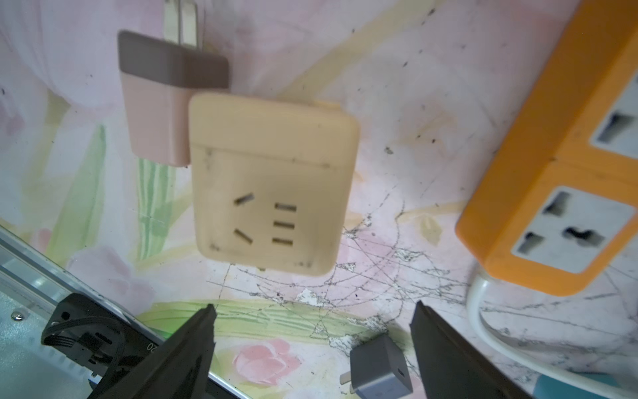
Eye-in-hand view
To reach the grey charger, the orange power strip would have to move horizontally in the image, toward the left.
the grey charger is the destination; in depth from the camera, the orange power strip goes farther
